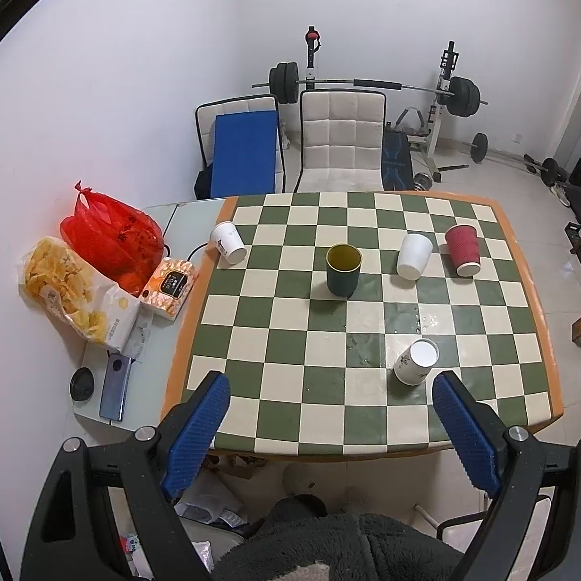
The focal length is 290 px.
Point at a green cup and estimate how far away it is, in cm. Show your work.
Pixel: (344, 259)
Opposite edges: (344, 243), (344, 297)
Size in the image = 297 - 243 = 54 px
Real size ≈ 11.4 cm
Depth = focal length * real size / size in the image = 290 * 11.4 / 54 = 61.2 cm
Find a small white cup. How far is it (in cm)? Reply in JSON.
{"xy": [223, 235], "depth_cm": 65.4}
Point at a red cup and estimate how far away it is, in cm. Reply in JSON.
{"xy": [459, 237], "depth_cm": 64.9}
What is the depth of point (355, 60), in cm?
170.2
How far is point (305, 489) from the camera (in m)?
0.95
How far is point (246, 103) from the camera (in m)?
1.09
